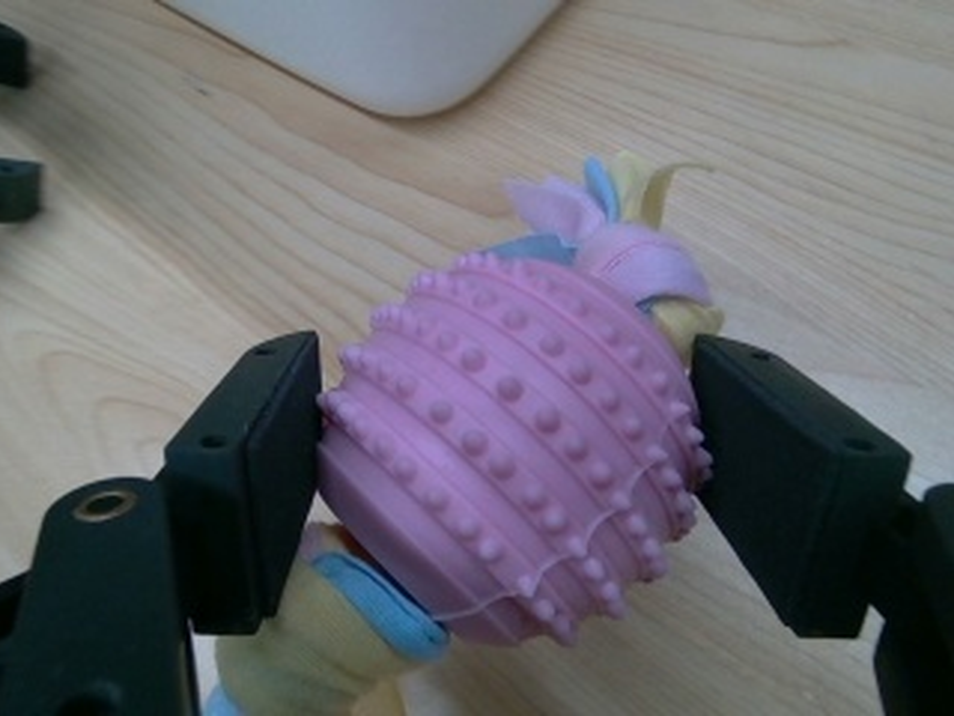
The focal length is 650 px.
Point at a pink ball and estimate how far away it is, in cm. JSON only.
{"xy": [517, 460], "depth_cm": 7.5}
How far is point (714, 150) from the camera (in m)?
0.193
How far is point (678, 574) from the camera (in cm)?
15.2
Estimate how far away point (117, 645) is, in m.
0.050
